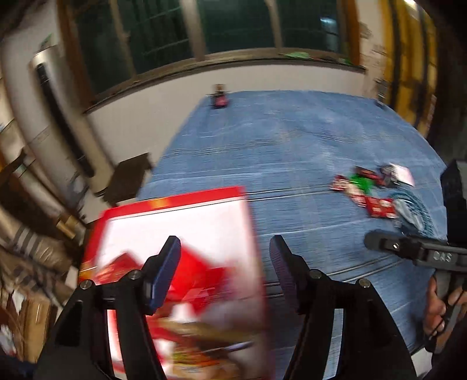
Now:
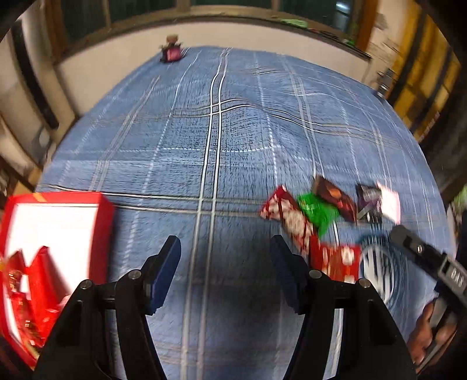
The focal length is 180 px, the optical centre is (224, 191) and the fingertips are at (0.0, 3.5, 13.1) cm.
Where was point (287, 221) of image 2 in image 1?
[348, 189]
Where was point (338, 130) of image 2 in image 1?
[360, 138]
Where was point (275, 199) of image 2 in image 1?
[337, 180]
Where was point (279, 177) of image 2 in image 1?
[335, 170]
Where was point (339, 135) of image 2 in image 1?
[361, 141]
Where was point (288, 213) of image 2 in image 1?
[347, 185]
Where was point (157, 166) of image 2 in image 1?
[261, 175]
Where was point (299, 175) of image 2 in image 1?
[345, 167]
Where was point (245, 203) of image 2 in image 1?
[322, 186]
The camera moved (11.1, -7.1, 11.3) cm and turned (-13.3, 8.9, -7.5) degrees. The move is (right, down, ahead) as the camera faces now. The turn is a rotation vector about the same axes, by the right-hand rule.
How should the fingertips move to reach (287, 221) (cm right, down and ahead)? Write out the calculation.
Same point in image 1: (348, 189)
Lens distortion: large, but it has little effect on this depth
Without the rotation = (348, 189) rotated by (13.3, -8.9, 7.5) degrees = (314, 162)
Shift in y = 162 - 221 = -59 px
Pixels from centre = 162 - 191 = -29 px
Depth = (focal length * move down - pixels from centre * move ahead) / shift = (180 * (-7.1) - (-29) * 11.3) / (-59) = (-1278 - (-327.7)) / (-59) = -950.3 / (-59) = 16.1 cm
Right of the camera ~ 5.9 cm
Down from the camera ~ 2.8 cm
From the fingertips = (right, down, depth) - fingertips = (5.9, 2.8, 16.1) - (0.0, 3.5, 13.1) = (5.9, -0.7, 3.0) cm
Would closing now pinch that exact spot? no
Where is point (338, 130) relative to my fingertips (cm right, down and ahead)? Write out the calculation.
Same point in image 1: (360, 138)
Lens distortion: large, but it has little effect on this depth
Without the rotation = (360, 138) rotated by (13.3, -8.9, 7.5) degrees = (337, 114)
Shift in y = 114 - 130 = -16 px
Pixels from centre = 114 - 191 = -77 px
Depth = (focal length * move down - pixels from centre * move ahead) / shift = (180 * (-7.1) - (-77) * 11.3) / (-16) = (-1278 - (-870.1)) / (-16) = -407.9 / (-16) = 25.5 cm
Right of the camera ~ 19.8 cm
Down from the camera ~ -10.7 cm
From the fingertips = (right, down, depth) - fingertips = (19.8, -10.7, 25.5) - (0.0, 3.5, 13.1) = (19.8, -14.2, 12.4) cm
Would closing now pinch that exact spot? no
